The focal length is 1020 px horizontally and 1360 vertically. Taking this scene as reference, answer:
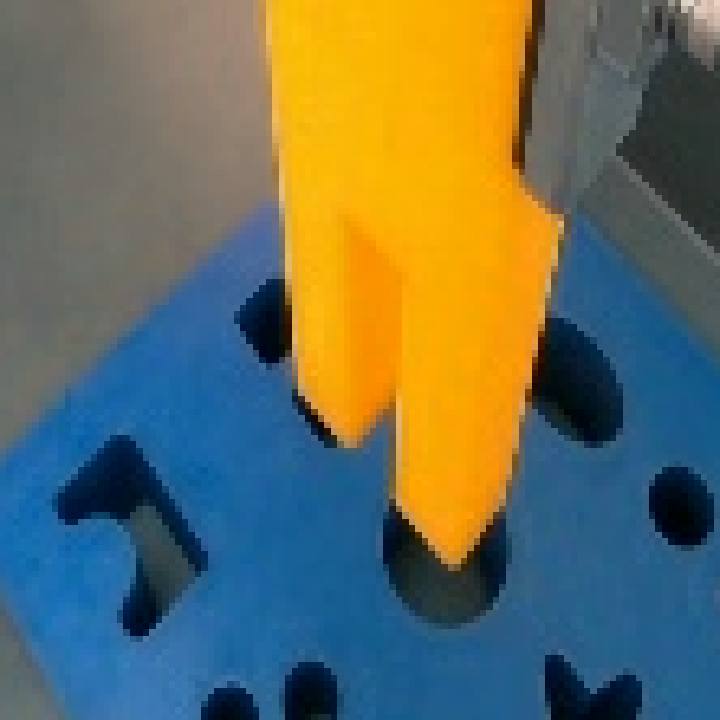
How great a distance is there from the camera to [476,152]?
143 millimetres

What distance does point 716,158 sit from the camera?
43.0 centimetres

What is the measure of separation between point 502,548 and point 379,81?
22.9 centimetres

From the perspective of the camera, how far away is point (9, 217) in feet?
1.49

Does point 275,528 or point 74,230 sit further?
point 74,230

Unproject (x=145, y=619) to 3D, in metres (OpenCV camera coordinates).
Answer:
(-0.076, 0.068, 0.370)

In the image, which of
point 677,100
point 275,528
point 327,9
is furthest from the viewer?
point 677,100

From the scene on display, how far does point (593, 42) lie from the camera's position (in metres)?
0.11

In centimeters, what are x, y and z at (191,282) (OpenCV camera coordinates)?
(-6.4, -2.3, 38.3)

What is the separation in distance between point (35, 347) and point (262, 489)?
0.13 meters

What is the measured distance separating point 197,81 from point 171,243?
2.76 inches

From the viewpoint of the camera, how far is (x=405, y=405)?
21.1 cm

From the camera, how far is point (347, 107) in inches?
6.37

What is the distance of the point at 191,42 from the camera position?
1.605ft

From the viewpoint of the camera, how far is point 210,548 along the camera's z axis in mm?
347

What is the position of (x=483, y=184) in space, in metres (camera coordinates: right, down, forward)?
(0.018, -0.019, 0.146)

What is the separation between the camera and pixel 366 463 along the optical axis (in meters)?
0.36

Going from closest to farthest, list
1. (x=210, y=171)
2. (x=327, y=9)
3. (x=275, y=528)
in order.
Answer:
1. (x=327, y=9)
2. (x=275, y=528)
3. (x=210, y=171)

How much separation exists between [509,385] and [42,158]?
1.094 ft

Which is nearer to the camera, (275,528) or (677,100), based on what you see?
(275,528)

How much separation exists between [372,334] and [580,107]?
102 mm

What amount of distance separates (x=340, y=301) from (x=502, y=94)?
0.08 m

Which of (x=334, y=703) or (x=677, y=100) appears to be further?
(x=677, y=100)
